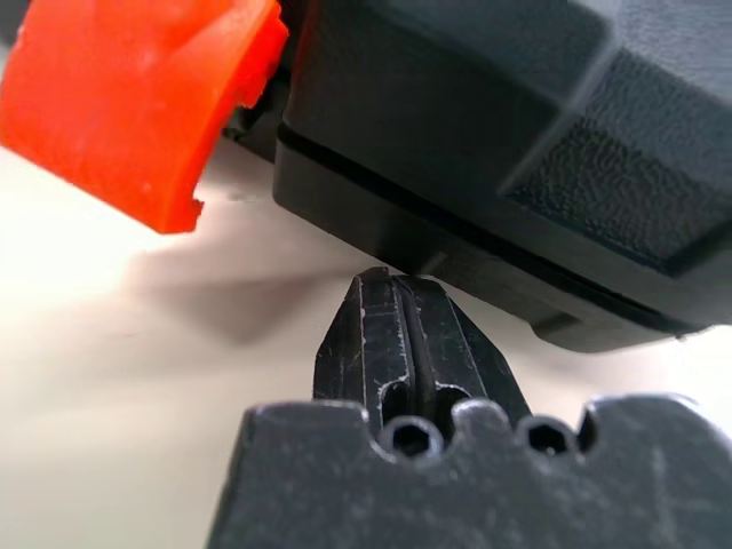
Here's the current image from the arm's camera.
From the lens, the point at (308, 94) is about 7 centimeters away.
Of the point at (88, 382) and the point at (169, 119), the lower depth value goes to the point at (169, 119).
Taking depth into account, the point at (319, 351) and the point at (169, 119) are 4 centimeters apart.
